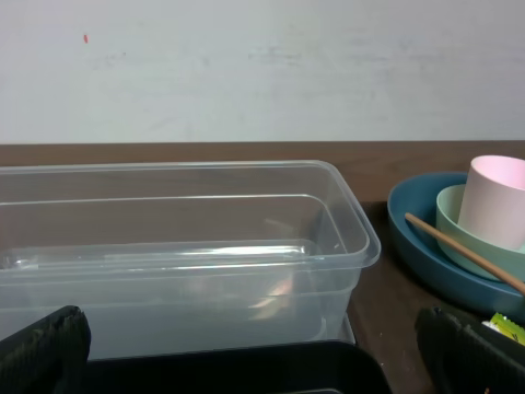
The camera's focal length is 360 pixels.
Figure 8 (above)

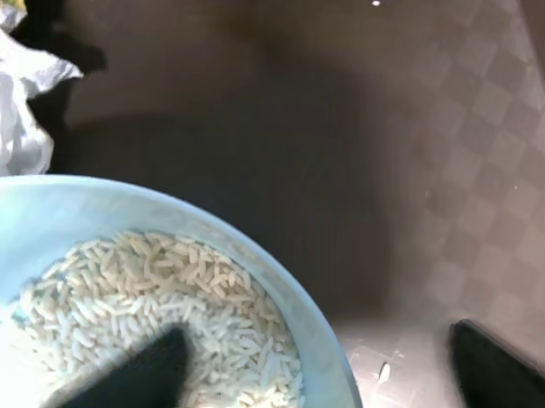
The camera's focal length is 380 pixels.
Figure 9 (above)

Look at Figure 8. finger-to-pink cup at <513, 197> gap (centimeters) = 31.3
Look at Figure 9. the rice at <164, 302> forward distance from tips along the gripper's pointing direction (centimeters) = 1.3
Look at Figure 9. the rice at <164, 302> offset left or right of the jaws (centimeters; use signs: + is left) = 4.2
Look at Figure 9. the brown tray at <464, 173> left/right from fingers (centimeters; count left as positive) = -5.1
